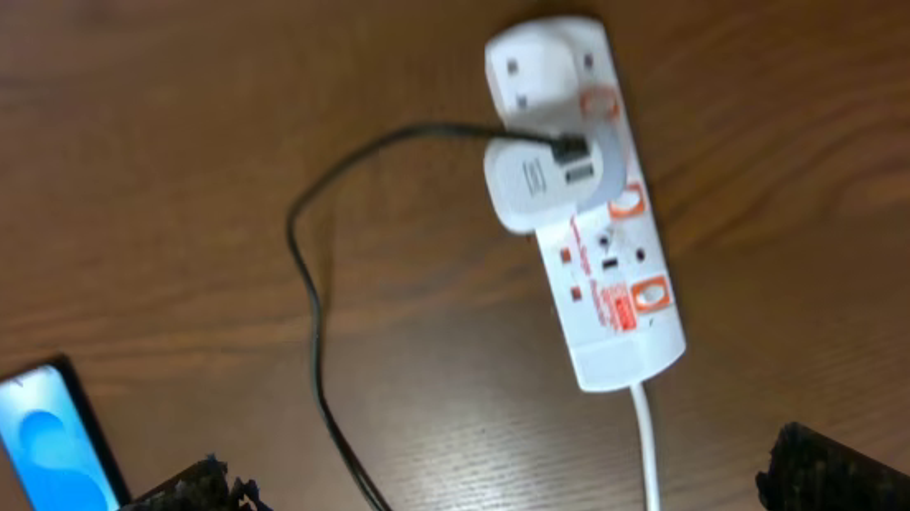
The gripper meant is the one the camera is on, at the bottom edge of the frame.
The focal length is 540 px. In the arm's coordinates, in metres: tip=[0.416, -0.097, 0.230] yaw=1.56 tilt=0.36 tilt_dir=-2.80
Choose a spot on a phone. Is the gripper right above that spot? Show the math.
Phone: at (40, 411)
Where the gripper would land: (530, 316)
Error right in the picture ≈ -0.349 m
Error up in the picture ≈ -0.078 m
Picture right, in the arm's axes = (cos(yaw), sin(yaw)) = (cos(1.56), sin(1.56)) = (0.011, 1.000)
Picture up, in the arm's axes = (-sin(yaw), cos(yaw)) = (-1.000, 0.011)
Move = error right · picture right + error up · picture up = -0.349 · (0.011, 1.000) + (-0.078) · (-1.000, 0.011) = (0.074, -0.350) m
Goal = tip + move = (0.416, -0.097) + (0.074, -0.350) = (0.490, -0.447) m
Length of the move = √(0.074² + (-0.350)²) = 0.358 m
Lined up (within 0.02 m)? 0.358 ≥ 0.02, so no
